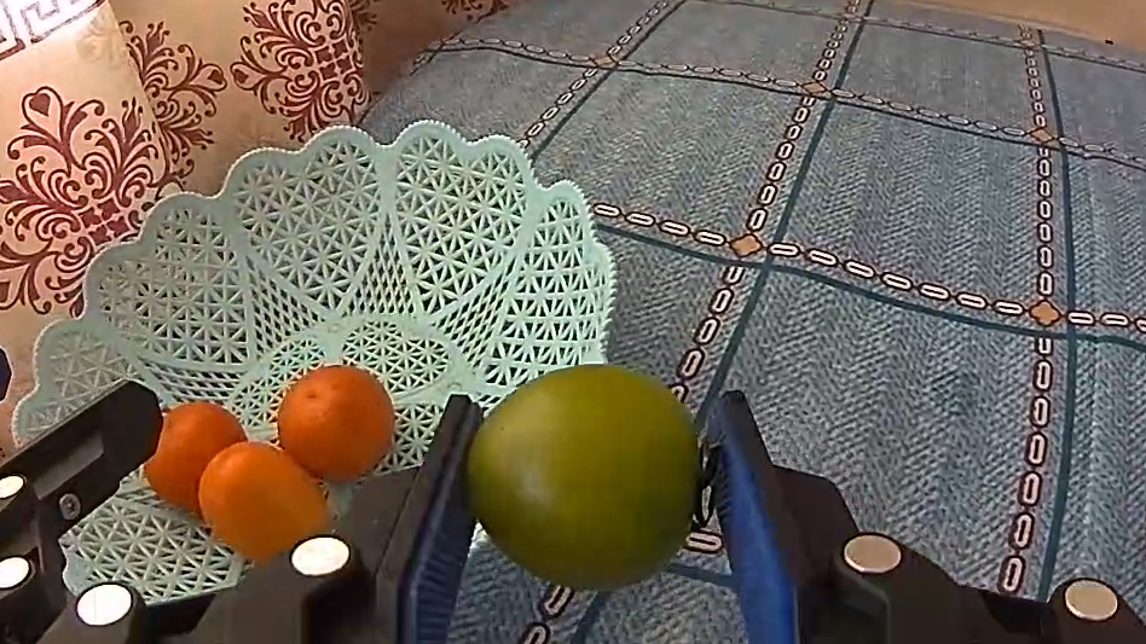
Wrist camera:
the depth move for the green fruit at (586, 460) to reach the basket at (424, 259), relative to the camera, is farther
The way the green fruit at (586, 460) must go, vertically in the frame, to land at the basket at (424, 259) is up.
